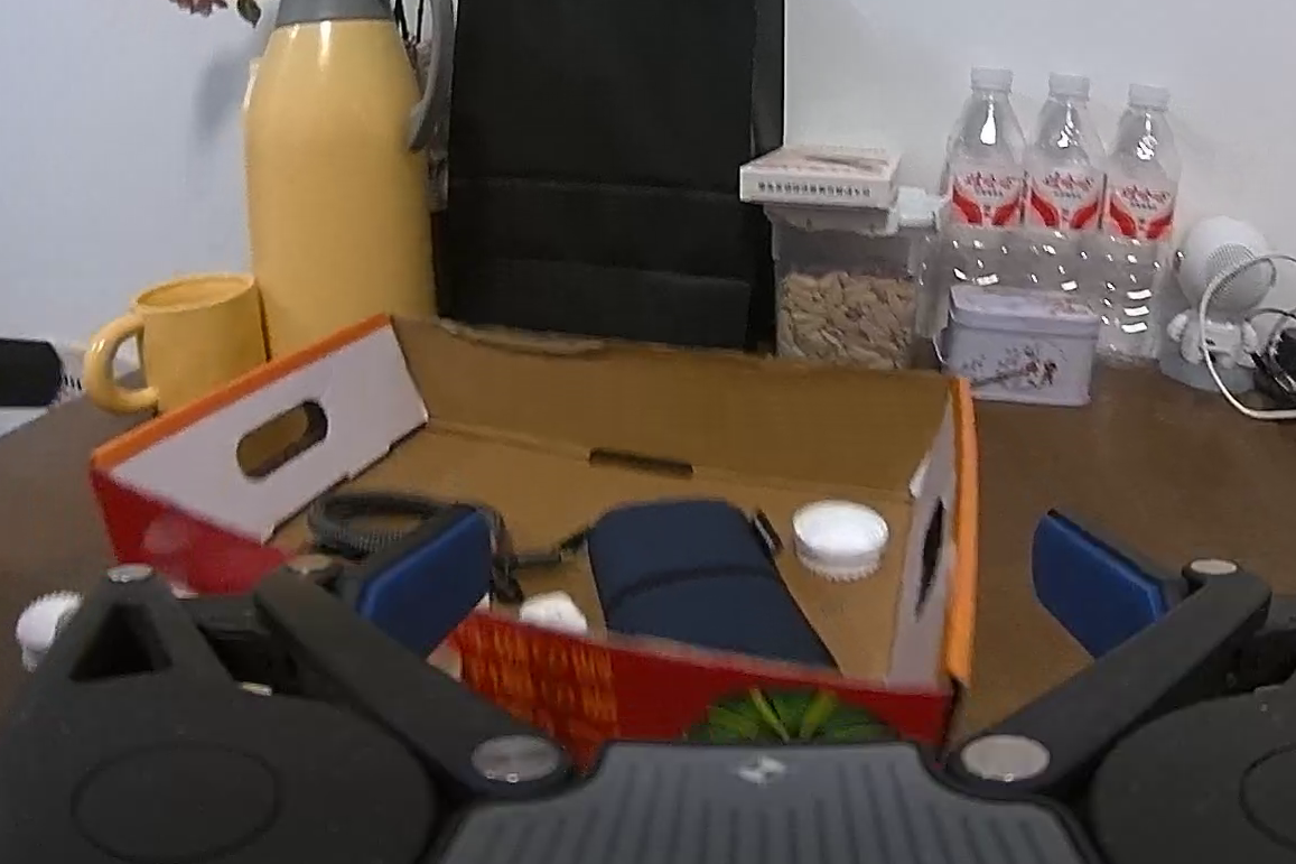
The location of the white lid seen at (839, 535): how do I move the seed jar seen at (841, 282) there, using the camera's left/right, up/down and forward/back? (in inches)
left: 0.8, then down: 4.6, then back: 8.6
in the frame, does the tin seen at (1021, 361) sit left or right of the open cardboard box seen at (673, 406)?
right
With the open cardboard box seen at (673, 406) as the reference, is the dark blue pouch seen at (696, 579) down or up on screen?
down
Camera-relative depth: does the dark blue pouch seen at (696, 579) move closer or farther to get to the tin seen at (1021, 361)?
farther
